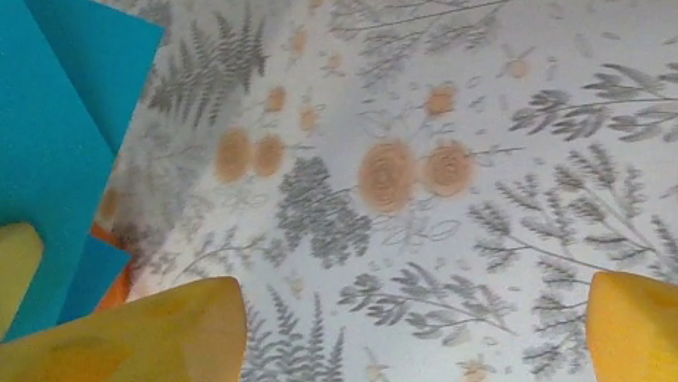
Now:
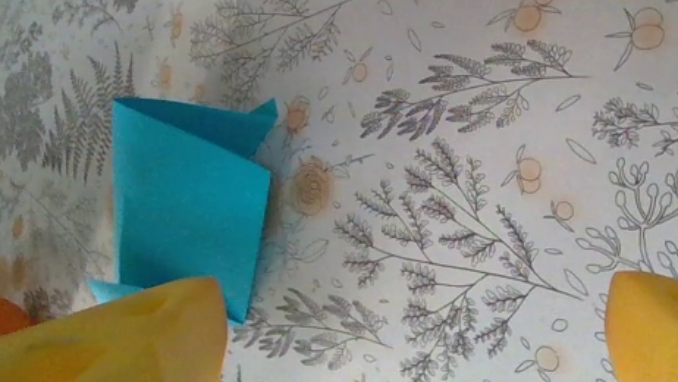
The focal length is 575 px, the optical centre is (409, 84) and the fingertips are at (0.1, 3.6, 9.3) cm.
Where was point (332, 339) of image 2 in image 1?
[451, 317]
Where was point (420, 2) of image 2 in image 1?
[594, 11]
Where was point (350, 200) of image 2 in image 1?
[489, 188]
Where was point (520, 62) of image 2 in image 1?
out of view
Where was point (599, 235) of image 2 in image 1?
out of view
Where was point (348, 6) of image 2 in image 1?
[513, 4]
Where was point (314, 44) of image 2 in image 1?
[470, 35]
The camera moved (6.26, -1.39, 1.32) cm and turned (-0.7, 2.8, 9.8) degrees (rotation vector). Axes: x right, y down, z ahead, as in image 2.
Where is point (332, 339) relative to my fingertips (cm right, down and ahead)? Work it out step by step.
In image 1: (451, 317)
Lens distortion: small
Corrected for the turn = (451, 317) rotated by (0.7, -2.8, -9.8) degrees = (461, 300)
Disparity in x = 461 - 332 = 129 px
Pixels from centre = 461 - 409 = 52 px
Depth = (focal length × move right - pixels from centre × move ahead) / disparity = (575 × 6.26 - 52 × 1.32) / 129 = (3599.5 - 68.64) / 129 = 3530.86 / 129 = 27.4 cm
Right of the camera = (x - centre x) × depth / focal length = (332 - 409) × 27.4 / 575 = -3.7 cm
Down from the camera = (y - centre y) × depth / focal length = (339 - 84) × 27.4 / 575 = 12.2 cm
Offset = (right, down, depth) - fingertips = (-3.7, 12.2, 27.4) - (0.1, 3.6, 9.3) = (-3.8, 8.6, 18.1) cm
Between the fingers? no
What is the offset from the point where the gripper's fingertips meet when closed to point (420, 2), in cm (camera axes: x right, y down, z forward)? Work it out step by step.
In image 1: (594, 11)
Lens distortion: small
Corrected for the turn = (594, 11) rotated by (0.7, -2.8, -9.8) degrees = (548, -23)
Disparity in x = 548 - 420 = 128 px
Pixels from centre = 548 - 409 = 139 px
Depth = (focal length × move right - pixels from centre × move ahead) / disparity = (575 × 6.26 - 139 × 1.32) / 128 = (3599.5 - 183.48) / 128 = 3416.02 / 128 = 26.7 cm
Right of the camera = (x - centre x) × depth / focal length = (420 - 409) × 26.7 / 575 = 0.5 cm
Down from the camera = (y - centre y) × depth / focal length = (2 - 84) × 26.7 / 575 = -3.8 cm
Offset = (right, down, depth) - fingertips = (0.5, -3.8, 26.7) - (0.1, 3.6, 9.3) = (0.4, -7.4, 17.4) cm
Between the fingers? no
